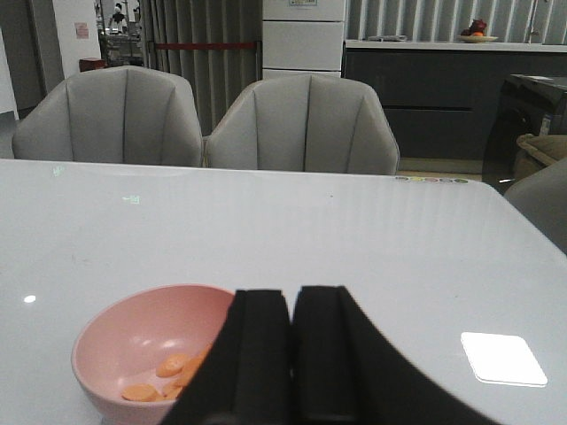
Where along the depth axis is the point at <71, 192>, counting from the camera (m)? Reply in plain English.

I'd estimate 0.764m.

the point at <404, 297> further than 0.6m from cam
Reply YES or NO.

NO.

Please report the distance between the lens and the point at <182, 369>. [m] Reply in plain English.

0.361m.

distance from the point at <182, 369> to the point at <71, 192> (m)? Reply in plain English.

About 0.517m apart.

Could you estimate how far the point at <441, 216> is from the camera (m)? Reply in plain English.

Close to 0.695m.

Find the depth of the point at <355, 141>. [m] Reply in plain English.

1.104m.

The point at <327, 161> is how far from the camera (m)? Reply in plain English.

The depth is 1.152m.

